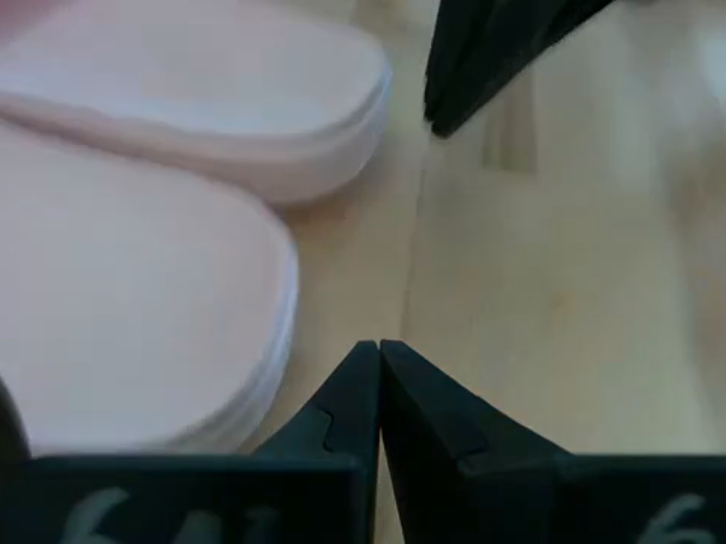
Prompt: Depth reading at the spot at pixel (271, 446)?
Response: about 2.4 inches

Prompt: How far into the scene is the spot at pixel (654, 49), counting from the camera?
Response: about 10.2 inches

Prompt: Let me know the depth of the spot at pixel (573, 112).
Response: about 8.6 inches

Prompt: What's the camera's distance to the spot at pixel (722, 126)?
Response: about 9.1 inches

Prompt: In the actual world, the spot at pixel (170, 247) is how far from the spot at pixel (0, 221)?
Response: about 1.8 inches

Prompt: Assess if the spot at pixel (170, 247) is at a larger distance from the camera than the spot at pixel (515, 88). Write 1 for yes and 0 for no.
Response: 0

